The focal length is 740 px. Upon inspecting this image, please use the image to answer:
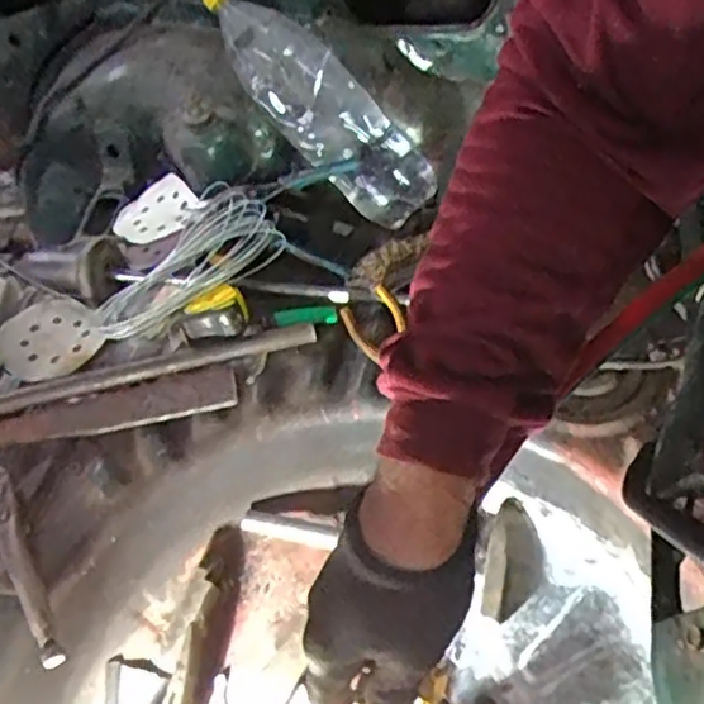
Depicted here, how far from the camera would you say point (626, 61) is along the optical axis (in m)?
0.334

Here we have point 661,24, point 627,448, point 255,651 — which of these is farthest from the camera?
point 255,651

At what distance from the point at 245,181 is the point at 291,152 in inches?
2.68

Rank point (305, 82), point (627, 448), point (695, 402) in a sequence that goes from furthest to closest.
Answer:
point (305, 82) > point (627, 448) > point (695, 402)

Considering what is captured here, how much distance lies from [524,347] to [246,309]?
0.487 metres

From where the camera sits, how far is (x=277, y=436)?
776 mm

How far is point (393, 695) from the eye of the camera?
41.3cm

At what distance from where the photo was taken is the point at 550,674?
69.9cm

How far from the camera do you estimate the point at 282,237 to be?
33.25 inches

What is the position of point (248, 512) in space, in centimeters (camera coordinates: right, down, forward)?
(-11.3, 17.5, 82.4)

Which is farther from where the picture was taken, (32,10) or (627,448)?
(32,10)

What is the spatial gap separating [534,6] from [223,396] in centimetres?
52.0

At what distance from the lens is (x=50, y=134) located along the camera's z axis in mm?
1053

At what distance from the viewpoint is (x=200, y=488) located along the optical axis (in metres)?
0.772

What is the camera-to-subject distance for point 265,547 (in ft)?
2.676

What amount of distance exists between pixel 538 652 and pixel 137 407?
18.30 inches

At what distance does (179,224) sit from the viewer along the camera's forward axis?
2.982ft

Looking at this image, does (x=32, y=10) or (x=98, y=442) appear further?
(x=32, y=10)

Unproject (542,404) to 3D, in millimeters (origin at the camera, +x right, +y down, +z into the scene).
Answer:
(99, 27, 386)

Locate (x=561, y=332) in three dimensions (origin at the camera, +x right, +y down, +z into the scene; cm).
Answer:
(10.6, -1.0, 37.2)

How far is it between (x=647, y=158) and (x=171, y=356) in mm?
572

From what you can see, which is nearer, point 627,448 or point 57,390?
point 627,448
